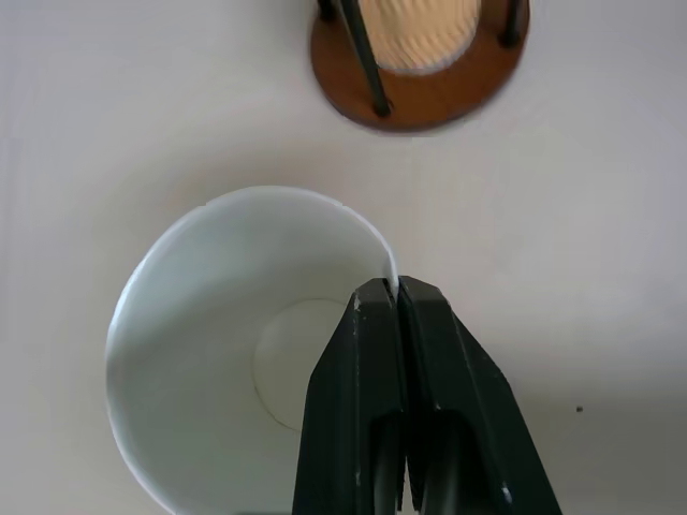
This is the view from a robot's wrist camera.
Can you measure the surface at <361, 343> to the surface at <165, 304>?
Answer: ~5.9 cm
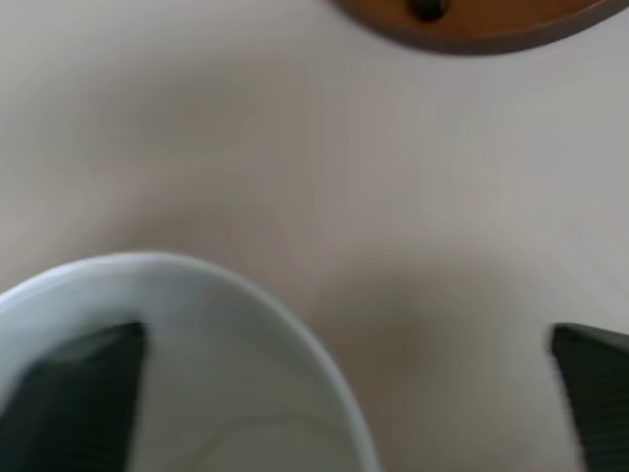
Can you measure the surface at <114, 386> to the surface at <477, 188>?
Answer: ~11.0 cm
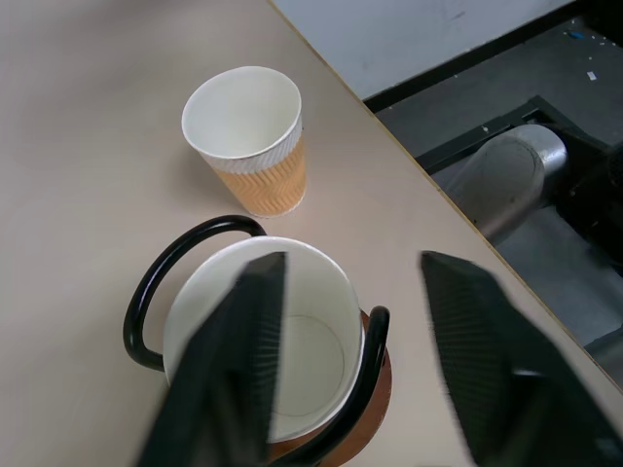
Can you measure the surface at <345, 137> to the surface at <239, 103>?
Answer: ~9.5 cm
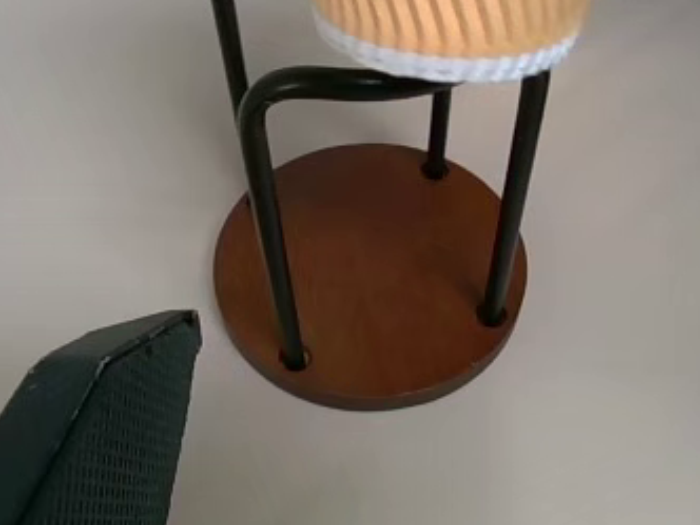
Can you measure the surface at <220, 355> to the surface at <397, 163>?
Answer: ~9.5 cm
